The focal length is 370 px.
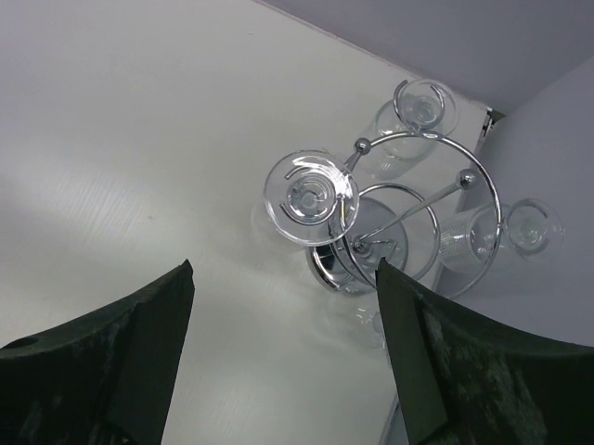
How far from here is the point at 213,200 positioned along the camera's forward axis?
20.12 inches

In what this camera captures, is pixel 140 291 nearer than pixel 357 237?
Yes

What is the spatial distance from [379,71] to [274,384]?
496 millimetres

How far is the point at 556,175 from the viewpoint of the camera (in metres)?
0.422

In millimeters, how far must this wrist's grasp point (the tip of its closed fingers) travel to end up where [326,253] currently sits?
368

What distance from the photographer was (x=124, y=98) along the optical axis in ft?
1.707

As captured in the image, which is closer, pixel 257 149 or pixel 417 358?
pixel 417 358

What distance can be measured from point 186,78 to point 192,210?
202 millimetres

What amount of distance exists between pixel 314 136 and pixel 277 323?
277mm

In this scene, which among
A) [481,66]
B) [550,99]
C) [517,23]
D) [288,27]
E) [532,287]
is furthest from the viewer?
[288,27]

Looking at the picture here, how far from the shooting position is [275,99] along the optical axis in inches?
21.71

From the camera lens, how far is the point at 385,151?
345 millimetres

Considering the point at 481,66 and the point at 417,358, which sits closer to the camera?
the point at 417,358

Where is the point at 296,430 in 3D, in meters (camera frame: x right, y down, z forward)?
(-0.004, 0.269, 0.472)

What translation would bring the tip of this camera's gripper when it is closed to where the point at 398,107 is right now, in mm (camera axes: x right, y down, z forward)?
(89, -118, 154)

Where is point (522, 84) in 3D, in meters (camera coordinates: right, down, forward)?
(0.332, -0.208, 0.535)

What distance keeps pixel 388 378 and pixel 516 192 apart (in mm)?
306

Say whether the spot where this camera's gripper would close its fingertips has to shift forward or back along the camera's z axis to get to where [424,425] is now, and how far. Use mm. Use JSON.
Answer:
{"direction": "back", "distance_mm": 54}

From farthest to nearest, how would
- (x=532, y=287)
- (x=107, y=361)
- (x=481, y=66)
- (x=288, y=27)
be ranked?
1. (x=288, y=27)
2. (x=481, y=66)
3. (x=532, y=287)
4. (x=107, y=361)

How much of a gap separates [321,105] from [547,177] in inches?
12.58

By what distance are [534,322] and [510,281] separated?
0.221ft

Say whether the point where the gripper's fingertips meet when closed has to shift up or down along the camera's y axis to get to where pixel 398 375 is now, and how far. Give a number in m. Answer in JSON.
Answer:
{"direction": "down", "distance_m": 0.029}

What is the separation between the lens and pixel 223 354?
1.564 ft

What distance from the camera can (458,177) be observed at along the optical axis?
229 mm

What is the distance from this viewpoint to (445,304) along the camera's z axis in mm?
99

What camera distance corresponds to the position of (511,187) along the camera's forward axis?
1.634 feet

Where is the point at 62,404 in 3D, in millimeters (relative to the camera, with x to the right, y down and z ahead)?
(-44, 34, 67)
